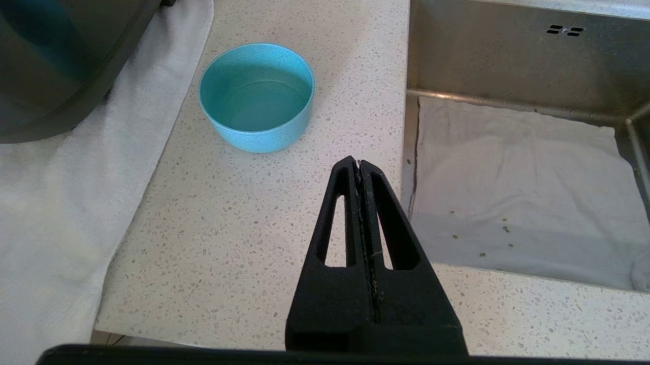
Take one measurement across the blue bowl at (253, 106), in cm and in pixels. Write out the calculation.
Actual size ≈ 10.6 cm
Opposite edges: (246, 151), (264, 43)
Size in the image = sqrt((264 - 246)^2 + (151 - 43)^2) = 109 px
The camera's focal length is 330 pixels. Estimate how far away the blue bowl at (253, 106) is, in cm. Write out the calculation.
Depth = focal length * actual size / size in the image = 330 * 10.6 / 109 = 32.1 cm
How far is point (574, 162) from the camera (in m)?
0.567
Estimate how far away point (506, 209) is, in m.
0.522
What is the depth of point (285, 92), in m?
0.352
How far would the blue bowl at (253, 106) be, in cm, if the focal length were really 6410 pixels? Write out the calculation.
Depth = focal length * actual size / size in the image = 6410 * 10.6 / 109 = 623.4 cm
